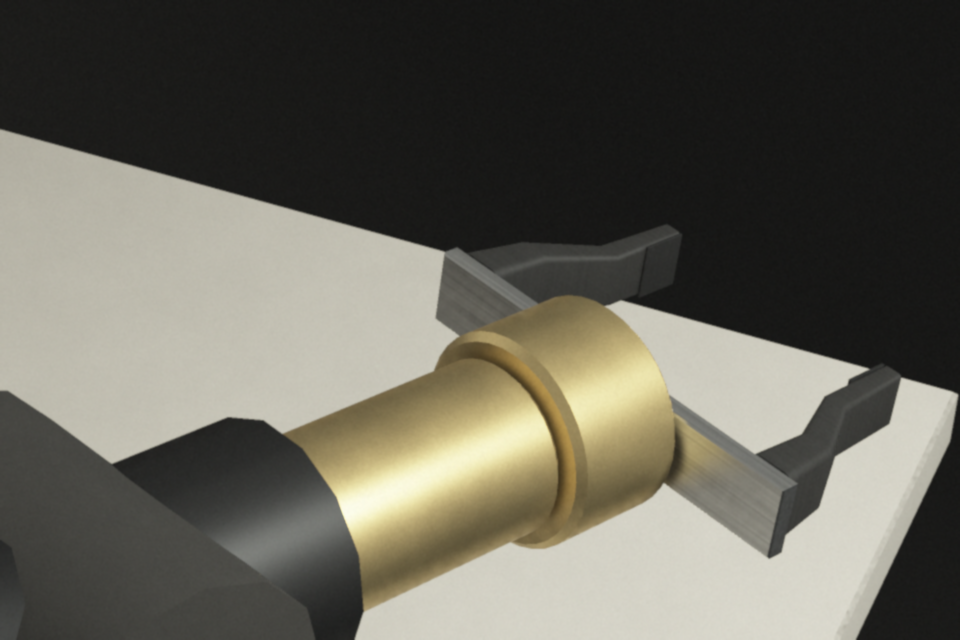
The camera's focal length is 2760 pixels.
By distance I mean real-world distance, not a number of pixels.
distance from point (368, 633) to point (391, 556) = 33.3 cm
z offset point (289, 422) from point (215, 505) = 46.3 cm
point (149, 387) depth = 113.3 cm
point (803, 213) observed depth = 250.8 cm
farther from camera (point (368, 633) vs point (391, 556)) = point (368, 633)
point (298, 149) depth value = 256.1 cm
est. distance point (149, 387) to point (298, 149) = 144.0 cm
